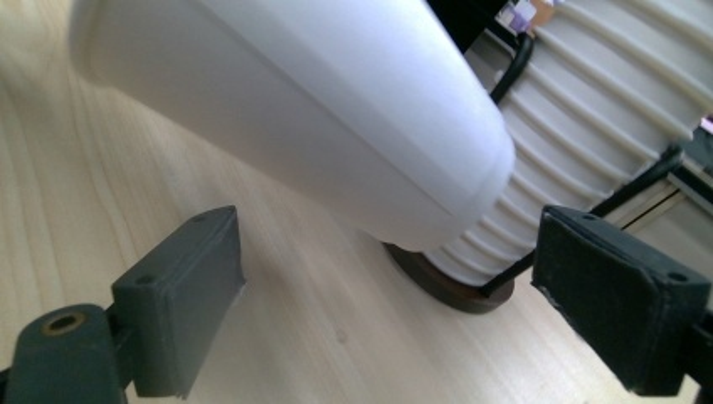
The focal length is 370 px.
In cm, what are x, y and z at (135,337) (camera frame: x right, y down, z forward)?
(-3.8, 2.4, 6.3)

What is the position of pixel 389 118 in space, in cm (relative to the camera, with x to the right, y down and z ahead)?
(0.8, -2.1, 9.2)

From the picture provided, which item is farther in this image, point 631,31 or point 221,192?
point 221,192

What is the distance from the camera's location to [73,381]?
48 millimetres

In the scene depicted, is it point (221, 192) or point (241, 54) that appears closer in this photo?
point (241, 54)

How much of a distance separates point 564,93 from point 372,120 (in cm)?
10.8

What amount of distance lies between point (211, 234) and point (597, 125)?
0.504ft

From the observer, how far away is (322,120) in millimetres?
90

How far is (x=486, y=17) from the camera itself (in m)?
1.257

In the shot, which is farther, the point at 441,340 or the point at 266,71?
the point at 441,340

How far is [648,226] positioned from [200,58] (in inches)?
64.93

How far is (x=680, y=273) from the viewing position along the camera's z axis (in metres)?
0.061

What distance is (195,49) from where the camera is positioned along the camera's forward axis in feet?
0.254

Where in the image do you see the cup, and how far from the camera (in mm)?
(322, 110), 88 mm

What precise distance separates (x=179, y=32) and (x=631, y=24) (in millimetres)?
159

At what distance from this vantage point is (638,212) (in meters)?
1.324

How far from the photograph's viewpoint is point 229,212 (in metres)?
0.093

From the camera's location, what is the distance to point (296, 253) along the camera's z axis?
0.589ft
